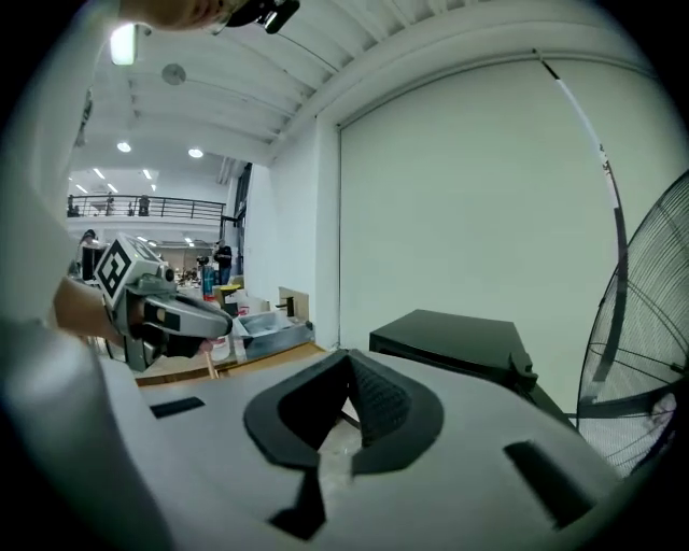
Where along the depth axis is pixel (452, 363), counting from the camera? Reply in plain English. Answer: From the viewpoint of this photo, pixel (452, 363) is 26.5 centimeters away.
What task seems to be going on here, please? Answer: A person seems to be using hand-held grippers, perhaps to record a handling task, though the exact task isn't clear.
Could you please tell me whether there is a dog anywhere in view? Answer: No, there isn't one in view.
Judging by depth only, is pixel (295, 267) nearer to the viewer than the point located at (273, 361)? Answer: No.
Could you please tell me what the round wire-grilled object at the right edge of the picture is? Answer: A large fan
